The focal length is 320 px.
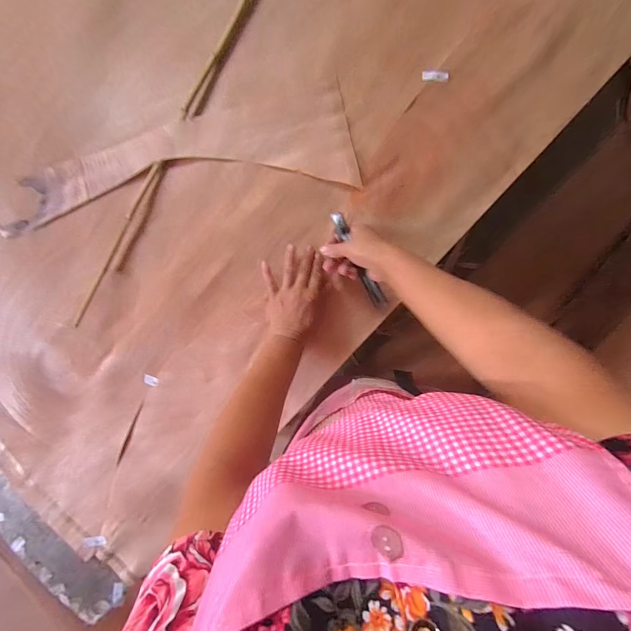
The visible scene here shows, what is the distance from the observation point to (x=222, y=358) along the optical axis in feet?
1.662

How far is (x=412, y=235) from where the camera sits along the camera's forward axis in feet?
1.696

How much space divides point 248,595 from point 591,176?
1.914 meters

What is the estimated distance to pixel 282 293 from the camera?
0.476 m

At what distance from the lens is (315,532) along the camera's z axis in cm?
18.1

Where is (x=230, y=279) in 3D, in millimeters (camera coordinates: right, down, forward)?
(-137, -57, 507)

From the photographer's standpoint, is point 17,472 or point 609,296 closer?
point 17,472

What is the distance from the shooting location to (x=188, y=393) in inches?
19.72

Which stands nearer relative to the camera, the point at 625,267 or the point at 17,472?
the point at 17,472

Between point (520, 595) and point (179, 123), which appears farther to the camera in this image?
point (179, 123)

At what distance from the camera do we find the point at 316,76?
51.2cm

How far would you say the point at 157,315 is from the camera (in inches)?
20.01

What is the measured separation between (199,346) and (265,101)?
1.323 feet

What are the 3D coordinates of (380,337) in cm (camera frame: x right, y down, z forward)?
(25.5, 8.9, 128.4)

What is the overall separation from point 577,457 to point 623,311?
120.1 centimetres

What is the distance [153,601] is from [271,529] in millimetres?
107

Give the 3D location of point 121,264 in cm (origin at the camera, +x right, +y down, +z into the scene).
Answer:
(-31.8, -8.3, 51.6)

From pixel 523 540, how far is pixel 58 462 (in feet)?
2.094

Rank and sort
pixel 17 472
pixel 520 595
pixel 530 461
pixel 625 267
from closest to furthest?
pixel 520 595
pixel 530 461
pixel 17 472
pixel 625 267

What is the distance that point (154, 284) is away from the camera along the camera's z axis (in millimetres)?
511

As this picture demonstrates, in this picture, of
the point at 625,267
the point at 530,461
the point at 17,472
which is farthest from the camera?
the point at 625,267

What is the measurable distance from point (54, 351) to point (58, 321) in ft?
0.166

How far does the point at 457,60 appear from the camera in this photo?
509mm
